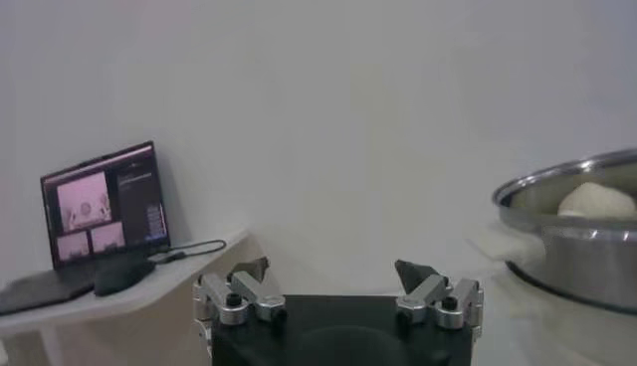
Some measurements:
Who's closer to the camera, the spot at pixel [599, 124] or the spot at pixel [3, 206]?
the spot at pixel [599, 124]

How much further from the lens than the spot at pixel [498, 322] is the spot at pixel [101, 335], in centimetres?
44 cm

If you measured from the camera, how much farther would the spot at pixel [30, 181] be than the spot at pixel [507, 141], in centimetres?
34 cm

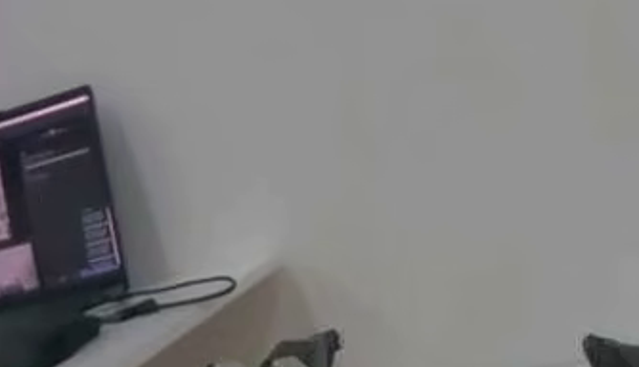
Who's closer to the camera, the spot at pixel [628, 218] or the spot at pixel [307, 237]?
the spot at pixel [628, 218]

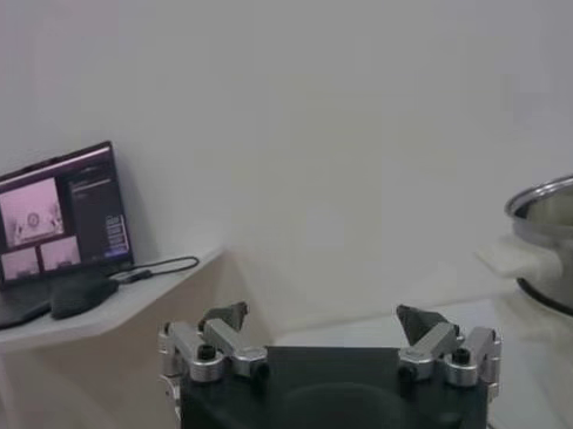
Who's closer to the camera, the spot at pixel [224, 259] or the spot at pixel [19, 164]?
the spot at pixel [224, 259]

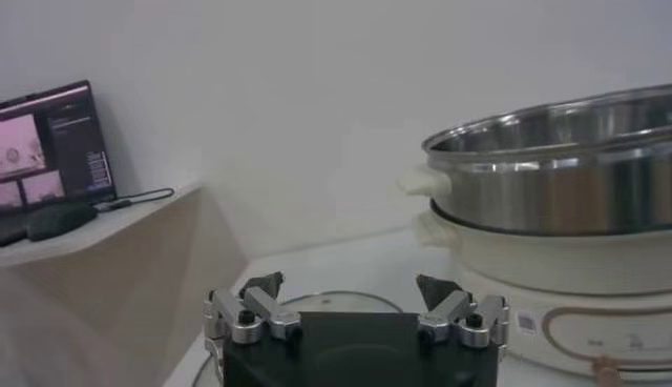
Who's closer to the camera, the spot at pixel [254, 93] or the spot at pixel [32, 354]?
the spot at pixel [254, 93]

